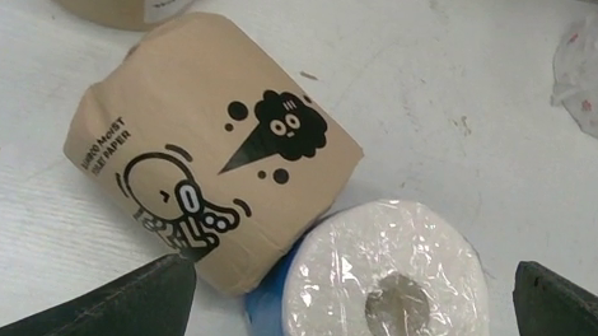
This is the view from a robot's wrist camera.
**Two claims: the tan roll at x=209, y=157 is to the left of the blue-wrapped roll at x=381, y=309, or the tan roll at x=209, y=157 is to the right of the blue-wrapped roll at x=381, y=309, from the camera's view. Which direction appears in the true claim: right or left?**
left

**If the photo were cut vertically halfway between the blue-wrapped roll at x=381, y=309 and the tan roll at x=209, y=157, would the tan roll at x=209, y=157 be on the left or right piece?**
left

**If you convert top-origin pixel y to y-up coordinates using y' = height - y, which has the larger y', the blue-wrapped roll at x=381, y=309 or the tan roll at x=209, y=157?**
the tan roll

